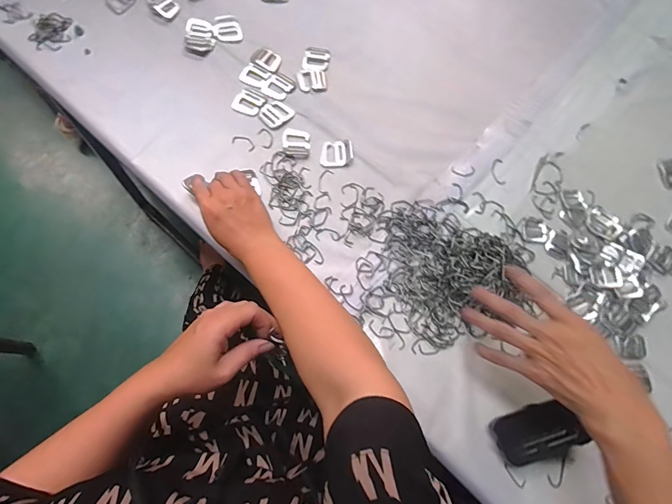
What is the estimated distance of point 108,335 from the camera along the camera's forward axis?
1.18 meters

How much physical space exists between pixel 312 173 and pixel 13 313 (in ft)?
3.93

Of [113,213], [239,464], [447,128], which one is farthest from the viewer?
[113,213]

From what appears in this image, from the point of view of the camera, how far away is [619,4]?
0.75 m

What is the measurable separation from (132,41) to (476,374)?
70.5 cm

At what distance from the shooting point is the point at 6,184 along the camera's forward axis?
1.28 meters

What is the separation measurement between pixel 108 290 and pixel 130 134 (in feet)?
2.83

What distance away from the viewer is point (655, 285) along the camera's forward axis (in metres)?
0.57

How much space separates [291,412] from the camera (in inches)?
20.56

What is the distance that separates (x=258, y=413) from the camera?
513 mm

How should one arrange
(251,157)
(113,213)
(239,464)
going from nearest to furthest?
(239,464)
(251,157)
(113,213)

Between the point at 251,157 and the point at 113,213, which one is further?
the point at 113,213

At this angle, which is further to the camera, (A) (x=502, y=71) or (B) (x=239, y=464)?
(A) (x=502, y=71)

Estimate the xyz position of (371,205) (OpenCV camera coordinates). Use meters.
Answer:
(0.047, -0.066, 0.549)

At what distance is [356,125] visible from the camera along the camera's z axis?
1.946 ft

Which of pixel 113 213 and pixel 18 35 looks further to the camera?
pixel 113 213

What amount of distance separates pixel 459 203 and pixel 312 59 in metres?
0.32

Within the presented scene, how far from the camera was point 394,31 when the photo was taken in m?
0.66

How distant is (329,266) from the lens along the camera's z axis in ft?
1.68

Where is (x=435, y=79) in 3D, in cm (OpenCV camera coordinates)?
(15.4, -27.2, 63.1)

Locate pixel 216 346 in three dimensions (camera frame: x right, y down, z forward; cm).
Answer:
(-11.1, 8.7, 34.7)

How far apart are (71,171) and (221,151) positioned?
45.13 inches
